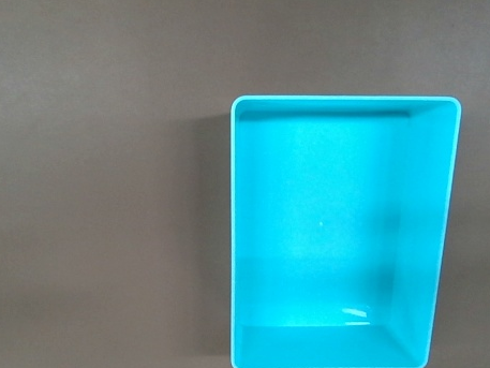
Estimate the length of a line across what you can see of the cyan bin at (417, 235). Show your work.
Actual size ≈ 23.5 cm
Opposite edges: (232, 233), (445, 233)
Apparent size = 445 - 232 = 213 px
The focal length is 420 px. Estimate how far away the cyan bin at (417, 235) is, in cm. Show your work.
Distance from the camera = focal length × actual size / apparent size = 420 × 23.5 / 213 = 46.3 cm
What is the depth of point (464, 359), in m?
0.550
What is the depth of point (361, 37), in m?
0.457
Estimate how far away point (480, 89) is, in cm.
46.9
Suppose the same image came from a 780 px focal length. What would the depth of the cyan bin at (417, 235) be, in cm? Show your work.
Distance from the camera = focal length × actual size / apparent size = 780 × 23.5 / 213 = 86.1 cm
